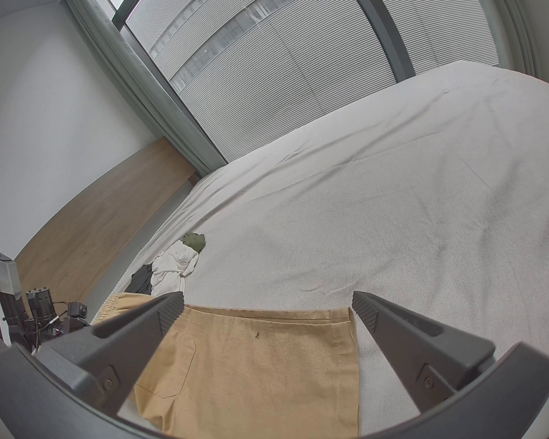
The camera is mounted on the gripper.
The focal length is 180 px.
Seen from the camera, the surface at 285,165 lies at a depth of 62 centimeters.
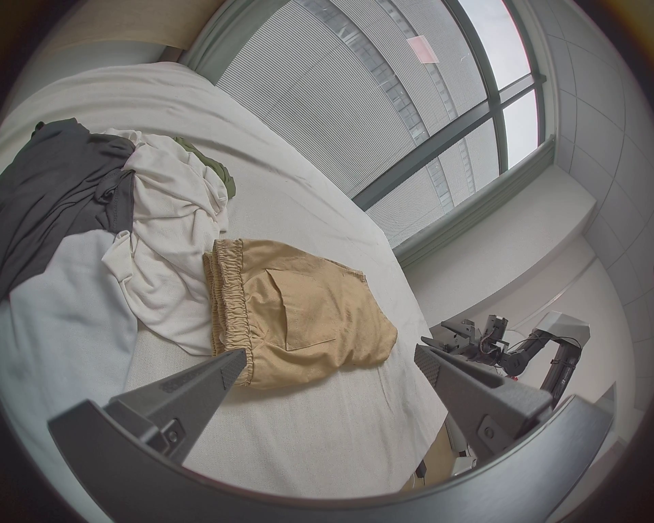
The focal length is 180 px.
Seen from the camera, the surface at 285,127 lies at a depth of 93 centimeters.
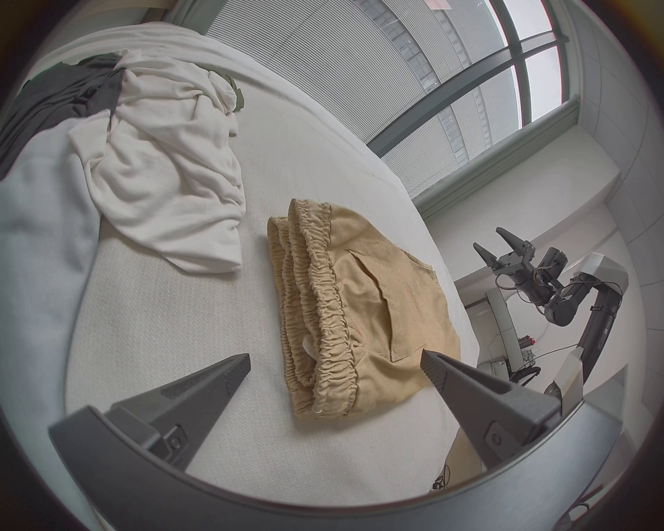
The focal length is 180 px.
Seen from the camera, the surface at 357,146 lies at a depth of 69 centimeters.
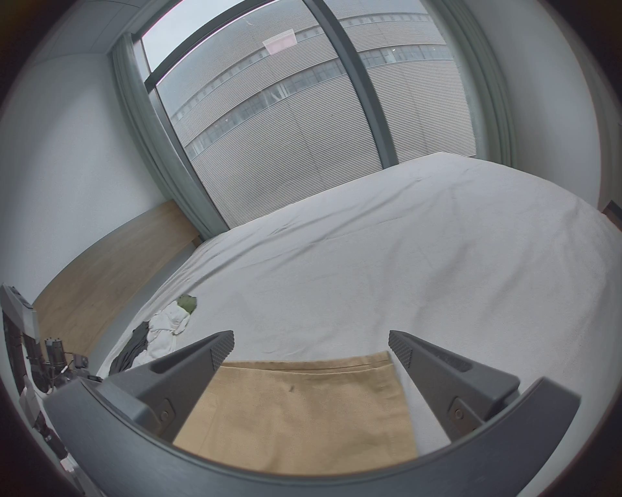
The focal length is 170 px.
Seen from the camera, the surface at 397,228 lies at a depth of 37 centimeters.
